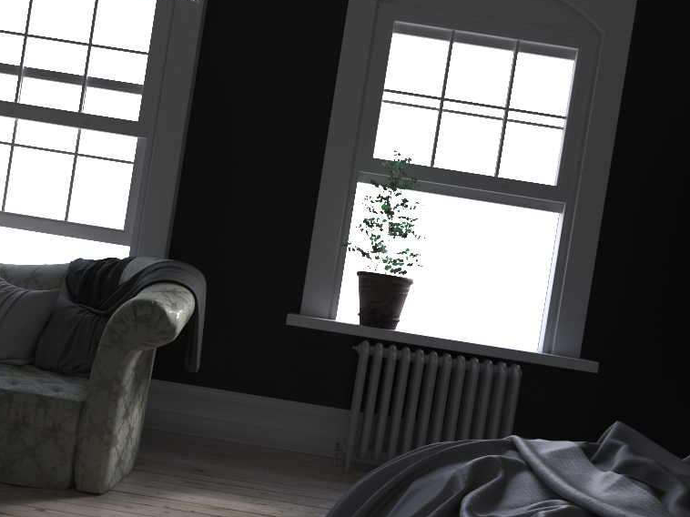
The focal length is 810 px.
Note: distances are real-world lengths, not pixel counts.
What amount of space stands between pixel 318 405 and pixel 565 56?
9.23 feet

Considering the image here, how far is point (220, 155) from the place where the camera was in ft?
17.7

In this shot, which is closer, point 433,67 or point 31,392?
point 31,392

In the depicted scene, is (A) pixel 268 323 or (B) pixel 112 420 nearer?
(B) pixel 112 420

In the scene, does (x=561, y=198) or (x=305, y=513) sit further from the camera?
(x=561, y=198)

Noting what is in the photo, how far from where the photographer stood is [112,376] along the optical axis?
3.68 meters

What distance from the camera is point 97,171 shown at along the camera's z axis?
5.35m

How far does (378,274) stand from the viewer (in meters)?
5.07

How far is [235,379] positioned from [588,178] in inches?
105

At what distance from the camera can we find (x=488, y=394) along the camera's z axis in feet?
16.5

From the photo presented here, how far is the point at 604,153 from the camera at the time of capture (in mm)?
5338

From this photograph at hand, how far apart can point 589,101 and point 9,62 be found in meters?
3.82

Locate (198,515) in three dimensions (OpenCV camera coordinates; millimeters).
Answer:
(-666, 1173, 3613)

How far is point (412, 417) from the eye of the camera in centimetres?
500

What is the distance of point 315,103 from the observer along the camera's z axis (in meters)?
5.43

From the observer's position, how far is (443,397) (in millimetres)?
5006

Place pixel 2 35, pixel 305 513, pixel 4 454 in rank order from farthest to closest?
pixel 2 35, pixel 305 513, pixel 4 454

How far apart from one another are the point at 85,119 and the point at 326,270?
187 centimetres

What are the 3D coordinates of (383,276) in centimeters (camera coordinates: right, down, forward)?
(24, 11, 506)

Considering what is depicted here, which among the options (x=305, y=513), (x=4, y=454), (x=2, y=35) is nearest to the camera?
(x=4, y=454)

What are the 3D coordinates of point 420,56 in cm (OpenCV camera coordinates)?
(49, -132, 538)

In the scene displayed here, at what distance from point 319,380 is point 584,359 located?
5.75 ft

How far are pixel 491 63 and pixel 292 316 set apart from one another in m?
2.11
